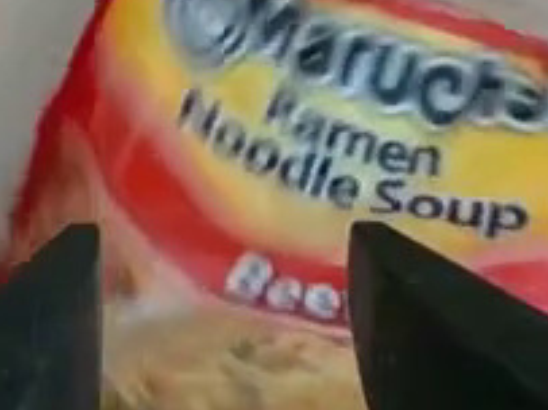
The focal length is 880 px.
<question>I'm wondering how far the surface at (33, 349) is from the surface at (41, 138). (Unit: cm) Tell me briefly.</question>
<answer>The estimated distance from the surface at (33, 349) to the surface at (41, 138) is 12.9 cm.</answer>
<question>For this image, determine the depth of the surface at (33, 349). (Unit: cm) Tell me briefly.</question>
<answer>From the lens, the surface at (33, 349) is about 7.1 cm away.</answer>
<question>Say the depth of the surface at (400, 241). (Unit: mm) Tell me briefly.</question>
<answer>The surface at (400, 241) has a depth from the camera of 104 mm.</answer>
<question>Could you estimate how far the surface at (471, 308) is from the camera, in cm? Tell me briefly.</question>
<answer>In this image, the depth of the surface at (471, 308) is roughly 8.6 cm.</answer>
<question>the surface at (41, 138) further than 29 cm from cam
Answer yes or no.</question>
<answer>No</answer>
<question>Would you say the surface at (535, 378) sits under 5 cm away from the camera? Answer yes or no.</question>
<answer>No</answer>
